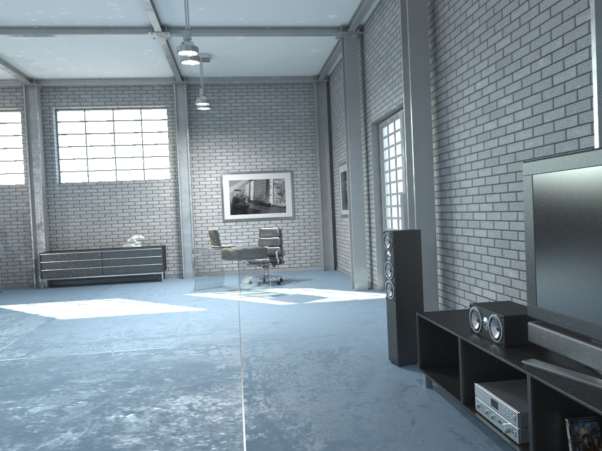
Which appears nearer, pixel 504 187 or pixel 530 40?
pixel 530 40

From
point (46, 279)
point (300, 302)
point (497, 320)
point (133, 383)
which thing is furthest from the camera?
point (46, 279)

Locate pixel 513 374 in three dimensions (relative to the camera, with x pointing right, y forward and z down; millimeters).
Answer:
(1193, 2927, 840)

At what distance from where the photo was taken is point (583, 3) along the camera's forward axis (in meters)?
3.00

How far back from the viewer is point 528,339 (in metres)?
2.64

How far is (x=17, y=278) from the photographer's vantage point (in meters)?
10.2

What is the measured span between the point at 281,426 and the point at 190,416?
0.61 m

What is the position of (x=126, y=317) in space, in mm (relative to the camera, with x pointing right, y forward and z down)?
(-2178, 6514, 1157)

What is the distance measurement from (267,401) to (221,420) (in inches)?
14.9

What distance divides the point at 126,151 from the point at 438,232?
744cm

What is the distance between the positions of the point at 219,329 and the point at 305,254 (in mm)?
5411

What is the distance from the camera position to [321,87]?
35.1 feet

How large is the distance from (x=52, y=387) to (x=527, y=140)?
12.7 feet

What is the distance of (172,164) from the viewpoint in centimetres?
1055

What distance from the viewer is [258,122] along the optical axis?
10.7m

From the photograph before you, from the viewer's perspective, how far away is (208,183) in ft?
35.0

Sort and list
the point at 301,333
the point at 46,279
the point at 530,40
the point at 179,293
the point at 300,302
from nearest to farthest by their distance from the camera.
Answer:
1. the point at 530,40
2. the point at 301,333
3. the point at 300,302
4. the point at 179,293
5. the point at 46,279

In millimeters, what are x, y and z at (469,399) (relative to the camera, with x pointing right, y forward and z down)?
(936, 2897, 969)

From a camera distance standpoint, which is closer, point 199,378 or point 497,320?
point 497,320

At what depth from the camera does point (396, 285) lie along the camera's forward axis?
398 cm

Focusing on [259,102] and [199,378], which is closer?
[199,378]

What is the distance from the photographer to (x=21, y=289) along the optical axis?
9.82m

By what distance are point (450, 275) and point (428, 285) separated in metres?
0.23
